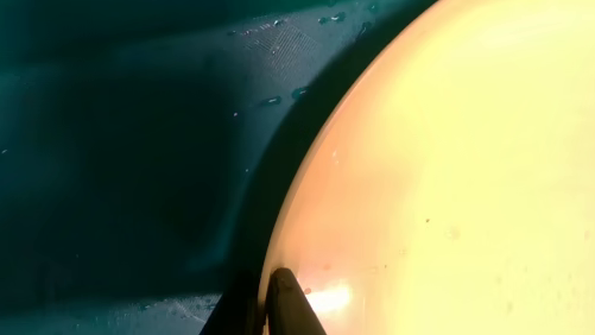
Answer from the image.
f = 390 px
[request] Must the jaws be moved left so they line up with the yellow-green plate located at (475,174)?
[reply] no
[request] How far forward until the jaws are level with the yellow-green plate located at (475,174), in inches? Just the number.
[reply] 0.7
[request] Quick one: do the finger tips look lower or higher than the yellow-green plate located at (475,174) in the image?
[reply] lower
